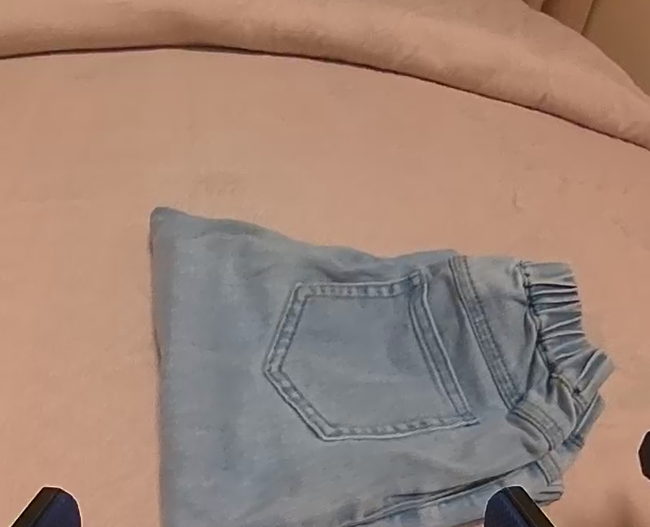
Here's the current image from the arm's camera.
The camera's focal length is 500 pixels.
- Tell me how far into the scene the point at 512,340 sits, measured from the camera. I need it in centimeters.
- Roughly 24.4 cm.
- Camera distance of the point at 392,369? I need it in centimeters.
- Somewhere near 22.5 cm.
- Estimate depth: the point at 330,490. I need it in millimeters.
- Somewhere near 185 mm.
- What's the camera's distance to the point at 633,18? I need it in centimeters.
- 99.3 cm.
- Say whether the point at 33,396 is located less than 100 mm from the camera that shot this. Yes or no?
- No
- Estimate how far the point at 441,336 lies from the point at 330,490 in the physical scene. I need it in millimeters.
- Around 94 mm.
